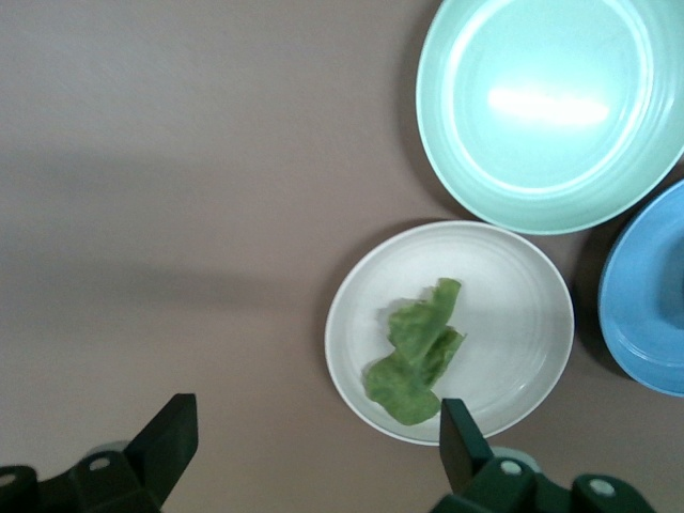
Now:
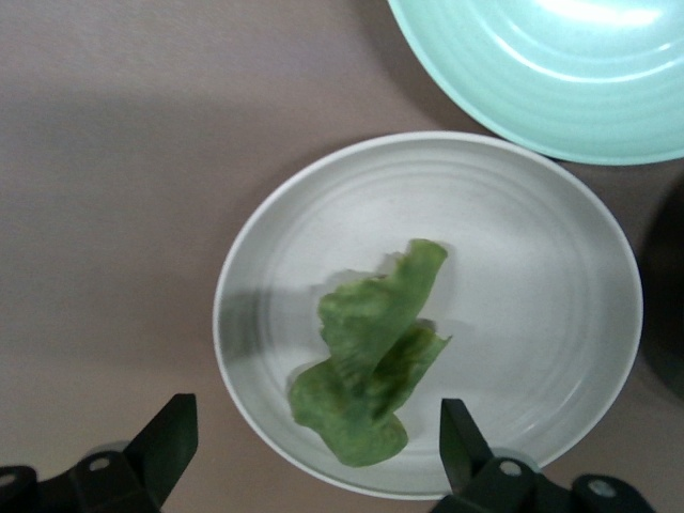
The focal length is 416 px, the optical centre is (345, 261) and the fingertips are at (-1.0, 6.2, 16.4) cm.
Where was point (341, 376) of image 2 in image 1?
[406, 359]
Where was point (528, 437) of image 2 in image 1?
[516, 398]
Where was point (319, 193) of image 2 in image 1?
[386, 254]
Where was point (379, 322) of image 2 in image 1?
[427, 326]
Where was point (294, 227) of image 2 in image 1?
[370, 274]
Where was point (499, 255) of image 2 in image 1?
[491, 286]
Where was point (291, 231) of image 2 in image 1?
[369, 277]
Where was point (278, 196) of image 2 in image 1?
[366, 261]
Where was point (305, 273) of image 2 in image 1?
[375, 301]
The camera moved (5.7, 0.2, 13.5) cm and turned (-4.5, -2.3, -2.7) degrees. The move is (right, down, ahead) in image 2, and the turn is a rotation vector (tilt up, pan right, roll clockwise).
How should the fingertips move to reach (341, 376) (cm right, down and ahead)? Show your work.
Match in image 1: (406, 359)
Lens distortion: small
Without the rotation = (406, 359) rotated by (4.5, 2.3, 2.7) degrees = (418, 329)
Shift in x = 418 - 341 = 77 px
Pixels from centre = 418 - 345 = 73 px
Depth = (focal length × move right - pixels from centre × move ahead) / shift = (416 × 5.7 - 73 × 13.5) / 77 = (2371.2 - 985.5) / 77 = 1385.7 / 77 = 18.0 cm
Right of the camera = (x - centre x) × depth / focal length = (341 - 345) × 18.0 / 416 = -0.2 cm
Down from the camera = (y - centre y) × depth / focal length = (376 - 261) × 18.0 / 416 = 5.0 cm
From the fingertips = (right, down, depth) - fingertips = (-0.2, 5.0, 18.0) - (-1.0, 6.2, 16.4) = (0.8, -1.2, 1.6) cm
Would the fingertips close on that exact spot? no
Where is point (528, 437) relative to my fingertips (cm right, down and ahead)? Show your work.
Match in image 1: (516, 398)
Lens distortion: small
Without the rotation = (516, 398) rotated by (4.5, 2.3, 2.7) degrees = (526, 373)
Shift in y = 373 - 437 = -64 px
Pixels from centre = 373 - 261 = 112 px
Depth = (focal length × move down - pixels from centre × move ahead) / shift = (416 × 0.2 - 112 × 13.5) / (-64) = (83.2 - 1512) / (-64) = -1428.8 / (-64) = 22.3 cm
Right of the camera ≈ 9.9 cm
Down from the camera ≈ 9.6 cm
From the fingertips = (right, down, depth) - fingertips = (9.9, 9.6, 22.3) - (-1.0, 6.2, 16.4) = (10.9, 3.4, 5.9) cm
Would the fingertips close on that exact spot? no
